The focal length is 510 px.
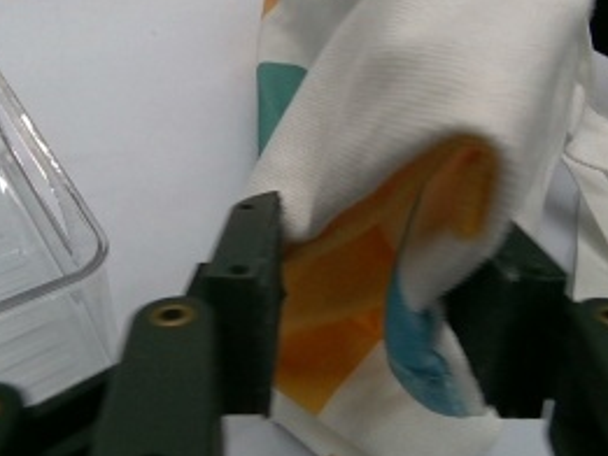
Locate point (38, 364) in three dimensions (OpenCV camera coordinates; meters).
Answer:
(-0.091, 0.047, 0.174)

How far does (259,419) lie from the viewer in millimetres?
174

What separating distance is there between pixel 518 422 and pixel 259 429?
0.095 m

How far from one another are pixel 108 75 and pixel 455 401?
0.274m

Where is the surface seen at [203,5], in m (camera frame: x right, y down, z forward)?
(-0.077, -0.171, 0.388)

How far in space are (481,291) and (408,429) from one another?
0.100 metres

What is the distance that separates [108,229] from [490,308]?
18.5 cm

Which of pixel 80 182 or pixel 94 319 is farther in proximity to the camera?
pixel 80 182

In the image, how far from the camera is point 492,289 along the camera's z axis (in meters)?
0.081

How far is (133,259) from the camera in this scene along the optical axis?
0.705ft

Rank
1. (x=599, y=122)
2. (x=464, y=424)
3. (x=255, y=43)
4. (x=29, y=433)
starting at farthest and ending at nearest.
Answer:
(x=255, y=43) > (x=599, y=122) > (x=464, y=424) > (x=29, y=433)

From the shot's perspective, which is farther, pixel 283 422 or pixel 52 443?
pixel 283 422

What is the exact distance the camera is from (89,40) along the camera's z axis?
0.334 m

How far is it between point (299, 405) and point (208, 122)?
0.572 feet

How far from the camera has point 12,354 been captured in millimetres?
175

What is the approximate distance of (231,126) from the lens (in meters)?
0.287

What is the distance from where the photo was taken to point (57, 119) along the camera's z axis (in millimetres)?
274

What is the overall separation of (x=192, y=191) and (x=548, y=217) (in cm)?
18.5

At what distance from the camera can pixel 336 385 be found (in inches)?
6.76

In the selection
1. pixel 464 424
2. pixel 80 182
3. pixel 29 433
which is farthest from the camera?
pixel 80 182

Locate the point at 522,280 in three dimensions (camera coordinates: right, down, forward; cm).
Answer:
(3.3, 0.8, 7.6)

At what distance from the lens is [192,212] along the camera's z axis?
23.7cm
